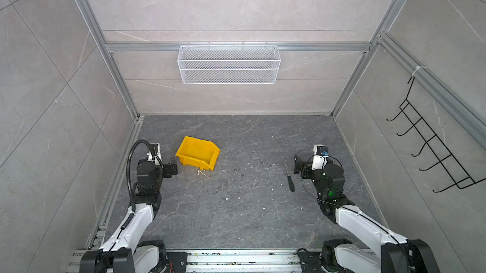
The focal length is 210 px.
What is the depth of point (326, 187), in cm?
67.5
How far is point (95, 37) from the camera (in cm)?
88.3
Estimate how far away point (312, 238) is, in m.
0.81
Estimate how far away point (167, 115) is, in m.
1.24
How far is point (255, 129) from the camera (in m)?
1.17
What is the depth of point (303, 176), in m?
0.80
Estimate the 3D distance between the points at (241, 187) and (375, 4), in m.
0.92
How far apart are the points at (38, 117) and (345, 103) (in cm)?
136.6
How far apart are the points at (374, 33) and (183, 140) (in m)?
0.98
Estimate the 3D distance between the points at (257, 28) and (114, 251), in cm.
90.8
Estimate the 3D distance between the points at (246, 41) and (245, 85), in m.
0.24
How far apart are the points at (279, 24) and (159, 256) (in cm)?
97.8
